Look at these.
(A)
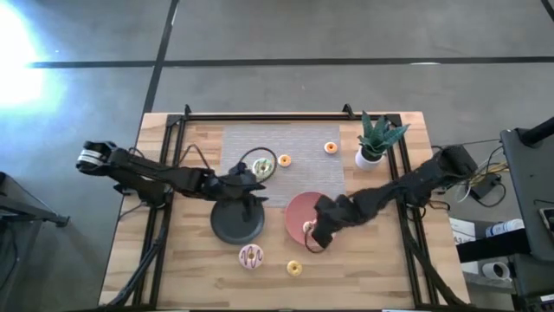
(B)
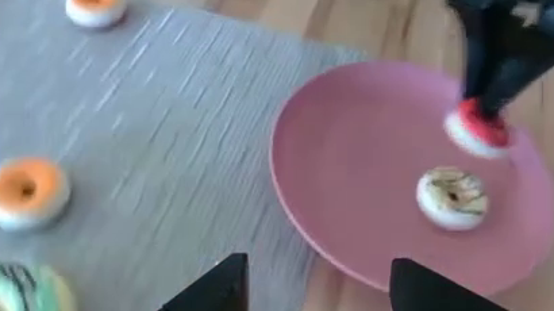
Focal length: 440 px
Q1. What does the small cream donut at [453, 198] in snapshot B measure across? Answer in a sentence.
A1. The small cream donut at [453, 198] in snapshot B has a width of 48 millimeters.

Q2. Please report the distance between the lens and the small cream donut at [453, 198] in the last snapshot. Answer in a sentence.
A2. The distance between the camera and the small cream donut at [453, 198] in the last snapshot comes out to 293 millimeters.

